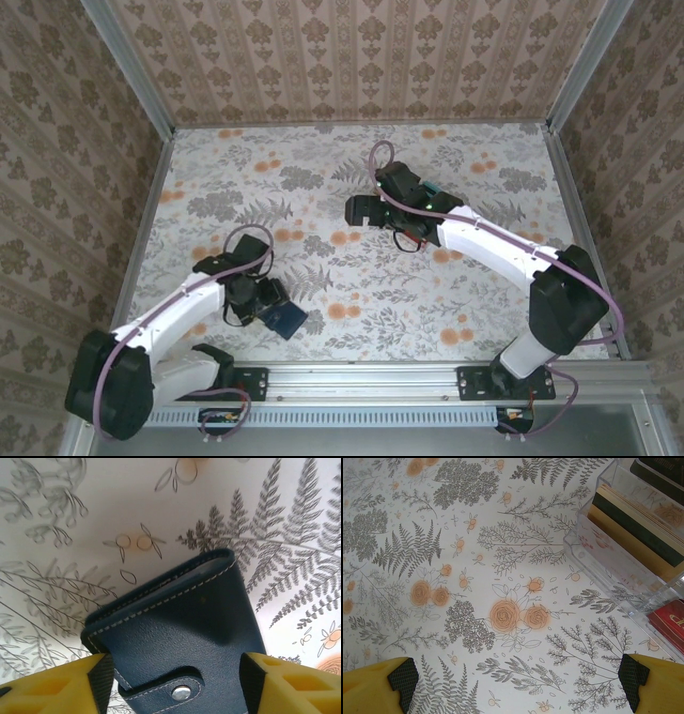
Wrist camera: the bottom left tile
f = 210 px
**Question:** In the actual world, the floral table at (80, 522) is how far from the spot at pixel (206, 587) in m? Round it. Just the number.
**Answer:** 0.06

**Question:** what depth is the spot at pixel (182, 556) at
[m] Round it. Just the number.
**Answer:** 0.10

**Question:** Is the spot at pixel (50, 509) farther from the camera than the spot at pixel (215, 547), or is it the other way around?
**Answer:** spot at pixel (215, 547)

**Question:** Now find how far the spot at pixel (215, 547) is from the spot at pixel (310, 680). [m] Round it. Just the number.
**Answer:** 0.06

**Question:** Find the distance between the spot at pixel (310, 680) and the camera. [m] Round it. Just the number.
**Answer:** 0.07

